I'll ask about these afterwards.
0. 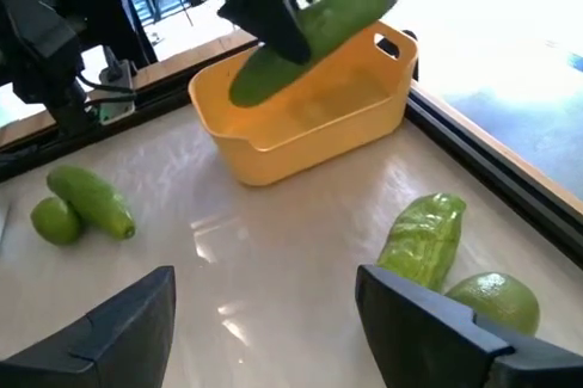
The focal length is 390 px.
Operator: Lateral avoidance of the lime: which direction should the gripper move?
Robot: Left
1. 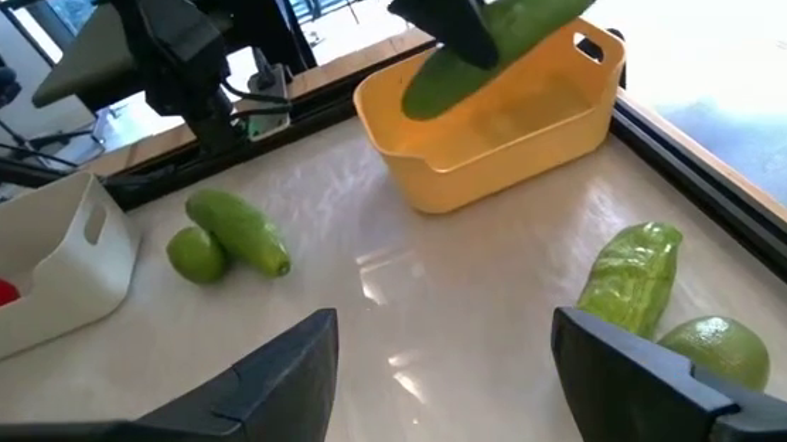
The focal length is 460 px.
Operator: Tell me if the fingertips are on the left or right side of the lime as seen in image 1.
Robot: Left
